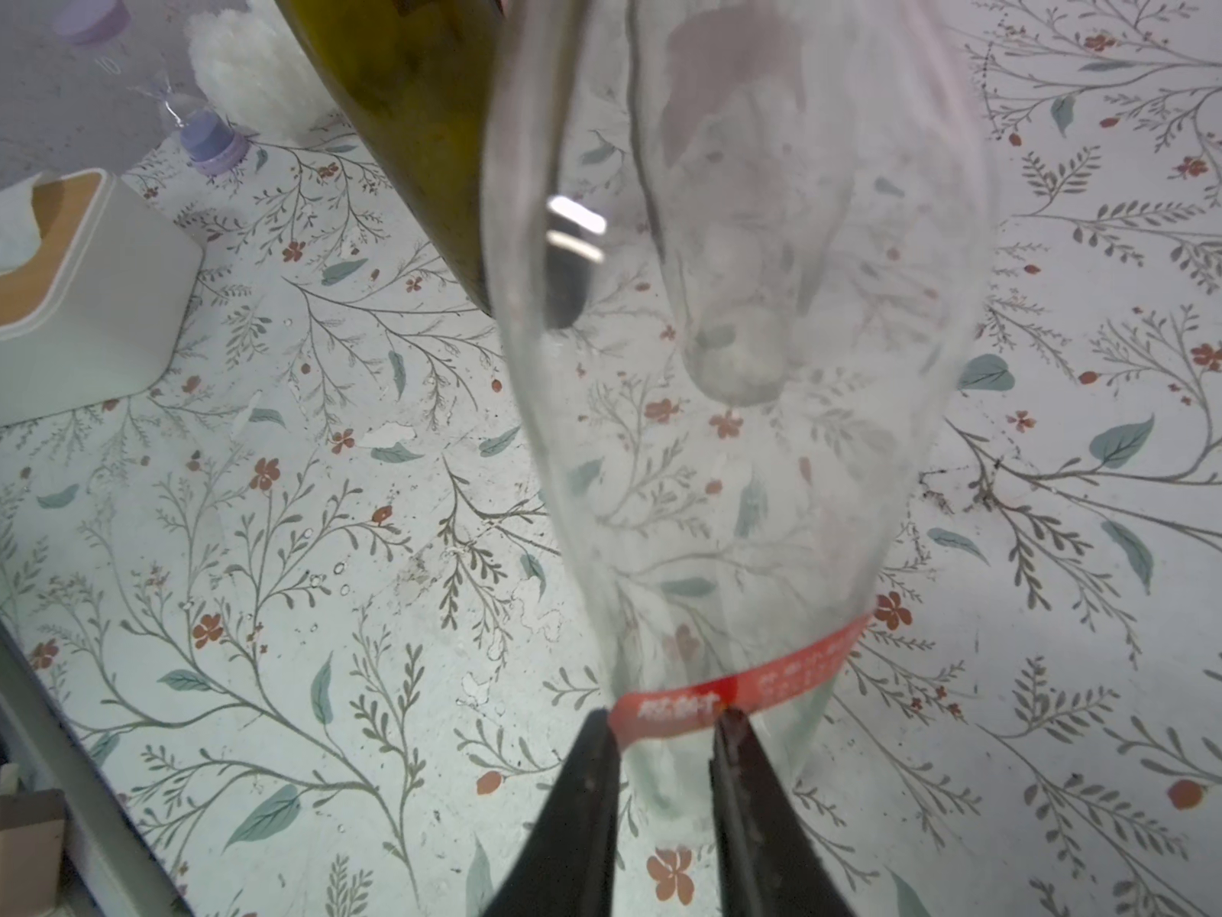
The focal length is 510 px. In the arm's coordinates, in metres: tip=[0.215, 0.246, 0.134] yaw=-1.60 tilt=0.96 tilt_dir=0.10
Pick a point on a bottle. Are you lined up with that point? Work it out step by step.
Bottle: pixel (400, 55)
Spot straight below the gripper: (726, 739)
Error right in the picture ≈ -0.094 m
Error up in the picture ≈ 0.200 m
Picture right, in the arm's axes = (cos(yaw), sin(yaw)) = (cos(-1.60), sin(-1.60)) = (-0.029, -1.000)
Picture up, in the arm's axes = (-sin(yaw), cos(yaw)) = (1.000, -0.029)
Move = error right * picture right + error up * picture up = -0.094 * (-0.029, -1.000) + 0.200 * (1.000, -0.029) = (0.203, 0.088) m
New position = tip + move = (0.215, 0.246) + (0.203, 0.088) = (0.418, 0.334) m
Distance to move = sqrt(0.203^2 + 0.088^2) = 0.221 m
Lined up (within 0.02 m)? 0.221 >= 0.02, so no
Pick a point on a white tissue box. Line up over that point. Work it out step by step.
White tissue box: pixel (59, 335)
Spot straight below the gripper: (726, 739)
Error right in the picture ≈ -0.360 m
Error up in the picture ≈ 0.184 m
Picture right, in the arm's axes = (cos(yaw), sin(yaw)) = (cos(-1.60), sin(-1.60)) = (-0.029, -1.000)
Picture up, in the arm's axes = (-sin(yaw), cos(yaw)) = (1.000, -0.029)
Move = error right * picture right + error up * picture up = -0.360 * (-0.029, -1.000) + 0.184 * (1.000, -0.029) = (0.194, 0.355) m
New position = tip + move = (0.215, 0.246) + (0.194, 0.355) = (0.409, 0.601) m
Distance to move = sqrt(0.194^2 + 0.355^2) = 0.405 m
Lined up before the move (within 0.02 m)? 0.405 >= 0.02, so no
